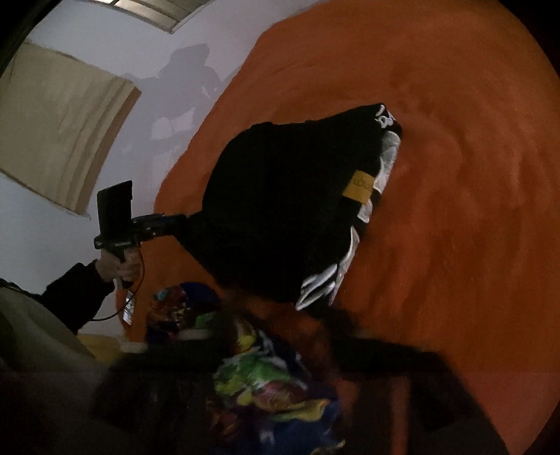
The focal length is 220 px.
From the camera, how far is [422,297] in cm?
14.8

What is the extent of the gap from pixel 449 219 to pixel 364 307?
113 millimetres

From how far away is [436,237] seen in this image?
15.4cm

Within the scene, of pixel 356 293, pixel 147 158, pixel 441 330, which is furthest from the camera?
pixel 147 158

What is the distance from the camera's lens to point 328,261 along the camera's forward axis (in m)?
0.16

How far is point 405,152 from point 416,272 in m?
0.13

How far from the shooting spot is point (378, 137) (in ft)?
0.56

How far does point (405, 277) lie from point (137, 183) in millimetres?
1071

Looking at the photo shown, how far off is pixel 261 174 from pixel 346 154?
0.10 m

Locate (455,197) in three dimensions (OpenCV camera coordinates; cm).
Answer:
(16.1, -3.4, 14.7)

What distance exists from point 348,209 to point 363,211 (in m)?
0.01

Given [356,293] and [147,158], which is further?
[147,158]

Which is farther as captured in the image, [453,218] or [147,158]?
[147,158]

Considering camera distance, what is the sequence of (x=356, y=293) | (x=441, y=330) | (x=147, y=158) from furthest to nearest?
(x=147, y=158) > (x=356, y=293) > (x=441, y=330)

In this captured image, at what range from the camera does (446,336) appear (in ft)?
0.40

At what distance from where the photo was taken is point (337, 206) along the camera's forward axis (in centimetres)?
17.2

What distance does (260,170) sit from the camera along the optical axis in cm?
24.8

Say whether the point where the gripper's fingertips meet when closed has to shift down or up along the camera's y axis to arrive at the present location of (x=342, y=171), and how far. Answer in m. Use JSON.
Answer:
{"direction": "up", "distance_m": 0.092}

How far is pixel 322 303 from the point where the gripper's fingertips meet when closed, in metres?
0.04

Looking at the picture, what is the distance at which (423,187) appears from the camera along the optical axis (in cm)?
17.2

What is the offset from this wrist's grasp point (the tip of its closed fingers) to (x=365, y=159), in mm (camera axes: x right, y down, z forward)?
(74, -102, 40)

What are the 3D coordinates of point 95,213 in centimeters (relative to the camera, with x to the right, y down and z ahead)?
(-87.0, -10.1, 73.6)

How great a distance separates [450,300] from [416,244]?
0.196 feet

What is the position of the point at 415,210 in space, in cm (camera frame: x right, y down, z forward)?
(12.8, -2.3, 17.4)

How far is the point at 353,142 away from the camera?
7.05 inches

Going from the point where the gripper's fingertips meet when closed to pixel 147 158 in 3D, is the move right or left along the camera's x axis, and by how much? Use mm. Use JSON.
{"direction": "left", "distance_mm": 620}

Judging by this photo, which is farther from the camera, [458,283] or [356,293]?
[356,293]
